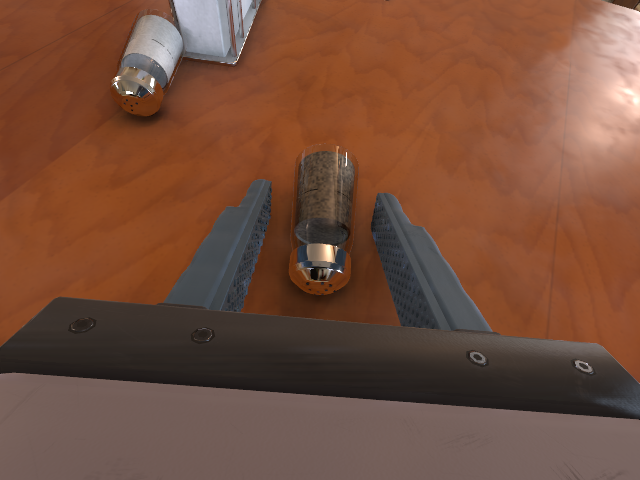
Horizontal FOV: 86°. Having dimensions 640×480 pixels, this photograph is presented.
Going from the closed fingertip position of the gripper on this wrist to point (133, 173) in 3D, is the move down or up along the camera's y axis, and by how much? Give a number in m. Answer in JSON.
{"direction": "up", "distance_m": 0.024}

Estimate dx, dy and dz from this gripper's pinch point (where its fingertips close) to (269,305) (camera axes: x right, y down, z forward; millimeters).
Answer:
(-30, 58, -14)

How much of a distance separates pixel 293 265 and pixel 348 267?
2.9 cm

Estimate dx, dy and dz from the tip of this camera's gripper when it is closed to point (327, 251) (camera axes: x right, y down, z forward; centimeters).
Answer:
(0.2, 2.7, -3.1)

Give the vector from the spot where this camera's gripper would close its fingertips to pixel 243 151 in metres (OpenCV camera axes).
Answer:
(-0.058, -0.045, 0.048)

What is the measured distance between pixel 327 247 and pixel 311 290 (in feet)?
0.08

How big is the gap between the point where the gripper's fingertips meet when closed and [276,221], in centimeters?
3.6

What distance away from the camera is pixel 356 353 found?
7.2 cm

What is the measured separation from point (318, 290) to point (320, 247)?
2.3cm

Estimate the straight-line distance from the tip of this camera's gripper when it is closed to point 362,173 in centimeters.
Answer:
6.3

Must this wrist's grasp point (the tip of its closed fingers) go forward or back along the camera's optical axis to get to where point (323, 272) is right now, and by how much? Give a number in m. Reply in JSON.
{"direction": "back", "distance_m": 0.034}

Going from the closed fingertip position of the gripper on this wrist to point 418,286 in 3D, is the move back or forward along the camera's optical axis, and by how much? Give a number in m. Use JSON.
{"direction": "back", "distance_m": 0.087}

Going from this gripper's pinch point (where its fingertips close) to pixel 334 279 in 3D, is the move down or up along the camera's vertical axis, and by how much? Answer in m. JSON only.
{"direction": "down", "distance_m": 0.041}

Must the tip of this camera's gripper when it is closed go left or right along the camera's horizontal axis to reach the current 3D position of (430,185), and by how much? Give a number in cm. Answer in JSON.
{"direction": "right", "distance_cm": 8.0}

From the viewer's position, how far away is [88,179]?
22.7cm

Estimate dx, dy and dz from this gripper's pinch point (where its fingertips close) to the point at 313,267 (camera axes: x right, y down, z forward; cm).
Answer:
(-0.5, 3.5, -3.4)

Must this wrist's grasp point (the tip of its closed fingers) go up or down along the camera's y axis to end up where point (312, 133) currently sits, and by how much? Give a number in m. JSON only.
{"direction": "up", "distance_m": 0.064}

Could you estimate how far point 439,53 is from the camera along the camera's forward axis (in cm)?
35.9

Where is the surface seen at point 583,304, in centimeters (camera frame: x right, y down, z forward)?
(16.3, 4.0, 21.3)

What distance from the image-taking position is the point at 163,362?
64 millimetres
